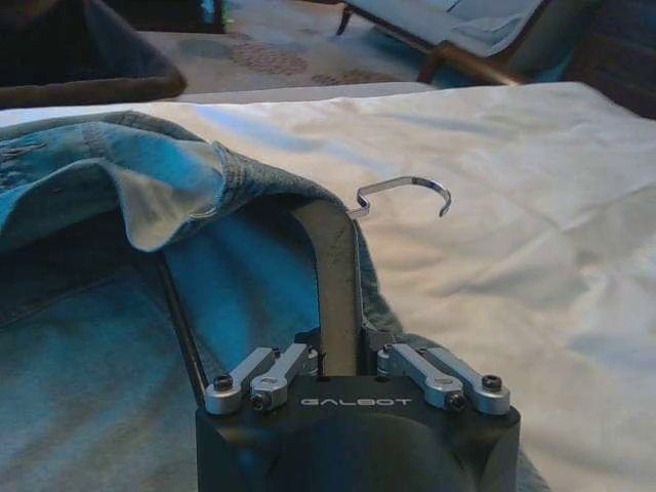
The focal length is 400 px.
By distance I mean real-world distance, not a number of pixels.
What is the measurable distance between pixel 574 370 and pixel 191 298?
0.368 metres

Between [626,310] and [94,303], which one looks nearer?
[94,303]

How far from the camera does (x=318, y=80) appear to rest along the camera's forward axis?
8.403 feet

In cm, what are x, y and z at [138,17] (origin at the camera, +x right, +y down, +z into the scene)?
(-123.6, -155.3, 267.1)

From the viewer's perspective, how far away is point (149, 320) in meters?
0.316

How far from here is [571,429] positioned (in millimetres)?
338

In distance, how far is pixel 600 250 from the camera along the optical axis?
1.692 ft

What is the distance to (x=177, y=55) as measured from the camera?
7.995 feet

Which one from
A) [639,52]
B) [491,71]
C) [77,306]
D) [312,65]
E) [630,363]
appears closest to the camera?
[77,306]

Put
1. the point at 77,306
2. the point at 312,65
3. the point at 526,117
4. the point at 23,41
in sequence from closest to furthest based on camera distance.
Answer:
the point at 77,306, the point at 23,41, the point at 526,117, the point at 312,65

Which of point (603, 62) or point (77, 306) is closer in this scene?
point (77, 306)

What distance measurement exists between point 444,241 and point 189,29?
3.039 metres

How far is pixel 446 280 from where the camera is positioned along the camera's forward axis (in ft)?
1.474

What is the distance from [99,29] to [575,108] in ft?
3.607

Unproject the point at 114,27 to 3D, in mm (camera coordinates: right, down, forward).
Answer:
(-370, -393, 704)

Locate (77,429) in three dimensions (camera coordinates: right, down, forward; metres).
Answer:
(-0.152, 0.113, 0.247)

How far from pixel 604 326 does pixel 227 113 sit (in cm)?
53.8

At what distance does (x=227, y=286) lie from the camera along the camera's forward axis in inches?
12.39

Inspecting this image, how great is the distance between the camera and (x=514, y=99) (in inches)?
37.43

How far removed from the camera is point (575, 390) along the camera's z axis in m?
0.372

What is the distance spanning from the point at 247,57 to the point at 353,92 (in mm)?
1695

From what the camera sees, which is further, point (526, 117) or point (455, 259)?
point (526, 117)

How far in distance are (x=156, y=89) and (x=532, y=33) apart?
2.571 metres
